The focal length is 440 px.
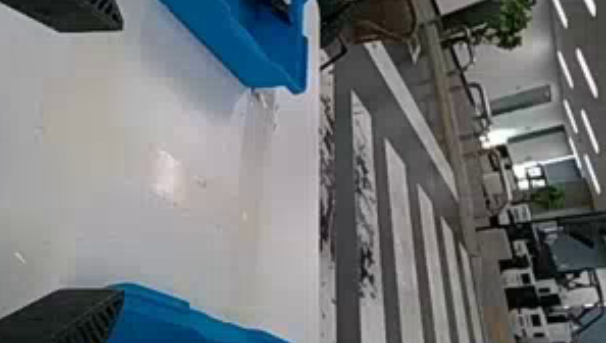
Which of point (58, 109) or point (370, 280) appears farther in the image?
point (370, 280)

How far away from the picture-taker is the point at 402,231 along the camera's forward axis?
153.65 inches

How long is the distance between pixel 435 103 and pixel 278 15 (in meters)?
7.184

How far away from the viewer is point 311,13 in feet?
2.949

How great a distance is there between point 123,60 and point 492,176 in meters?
9.811

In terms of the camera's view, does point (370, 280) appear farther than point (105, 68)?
Yes

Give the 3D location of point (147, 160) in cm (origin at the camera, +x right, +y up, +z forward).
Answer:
(-14.8, 1.1, 41.7)

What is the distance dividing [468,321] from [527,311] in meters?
4.024

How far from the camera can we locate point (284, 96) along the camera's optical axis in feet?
2.296

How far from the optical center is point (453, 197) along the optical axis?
6.703 metres

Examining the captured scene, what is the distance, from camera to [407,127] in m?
5.038

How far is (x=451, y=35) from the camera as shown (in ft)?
29.209

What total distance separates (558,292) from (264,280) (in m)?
10.393

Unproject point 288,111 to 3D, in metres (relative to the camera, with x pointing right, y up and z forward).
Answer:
(-0.024, 0.096, 0.703)

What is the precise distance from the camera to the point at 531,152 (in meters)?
9.370

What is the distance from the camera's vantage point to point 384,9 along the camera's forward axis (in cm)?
221.0

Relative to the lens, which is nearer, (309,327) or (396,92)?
(309,327)

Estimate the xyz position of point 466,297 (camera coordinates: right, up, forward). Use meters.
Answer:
(2.024, -1.561, 5.632)

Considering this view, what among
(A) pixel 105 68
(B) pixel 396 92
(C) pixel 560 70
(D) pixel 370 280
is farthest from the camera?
(C) pixel 560 70

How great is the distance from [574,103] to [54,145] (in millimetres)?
10212

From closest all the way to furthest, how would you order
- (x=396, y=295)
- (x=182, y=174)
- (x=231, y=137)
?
(x=182, y=174), (x=231, y=137), (x=396, y=295)

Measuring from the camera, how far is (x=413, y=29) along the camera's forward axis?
2.274 m

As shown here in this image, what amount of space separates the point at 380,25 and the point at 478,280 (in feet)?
18.073
